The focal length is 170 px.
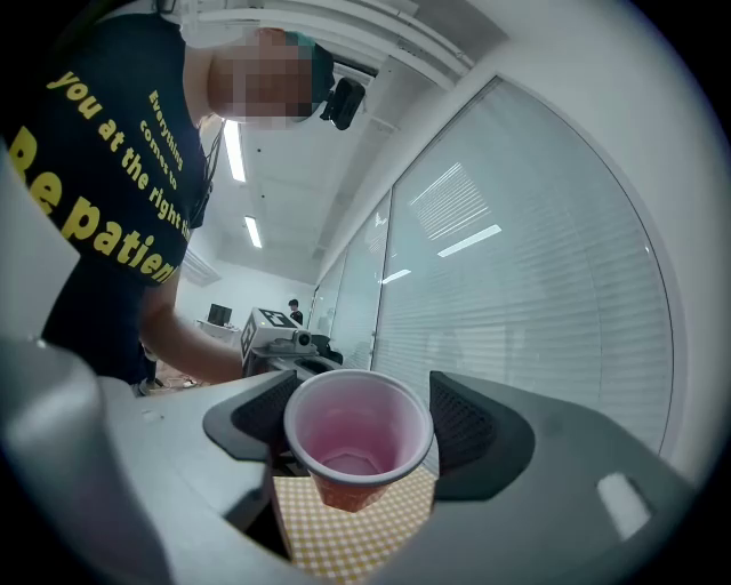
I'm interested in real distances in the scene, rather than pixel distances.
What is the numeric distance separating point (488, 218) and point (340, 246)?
2.444 m

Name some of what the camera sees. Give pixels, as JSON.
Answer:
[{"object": "red cup", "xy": [356, 434]}]

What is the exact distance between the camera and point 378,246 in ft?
4.306

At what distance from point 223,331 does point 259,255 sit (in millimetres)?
2178

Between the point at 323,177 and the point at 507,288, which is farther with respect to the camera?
the point at 323,177

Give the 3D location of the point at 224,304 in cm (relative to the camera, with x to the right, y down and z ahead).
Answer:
(-349.6, 33.6, 359.5)

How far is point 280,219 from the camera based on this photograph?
3.461m

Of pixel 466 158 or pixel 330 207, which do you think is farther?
pixel 330 207

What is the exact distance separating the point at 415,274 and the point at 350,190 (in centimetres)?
261.5

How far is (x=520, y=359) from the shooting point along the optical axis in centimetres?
32.2

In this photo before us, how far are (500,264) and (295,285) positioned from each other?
4819 mm

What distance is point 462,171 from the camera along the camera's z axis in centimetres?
63.1

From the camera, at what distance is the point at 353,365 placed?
3.896 feet

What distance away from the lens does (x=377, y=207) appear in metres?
1.583

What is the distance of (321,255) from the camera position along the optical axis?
4.841 metres

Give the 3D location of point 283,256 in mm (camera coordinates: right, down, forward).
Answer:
(-2292, -971, 4555)

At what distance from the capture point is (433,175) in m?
0.834
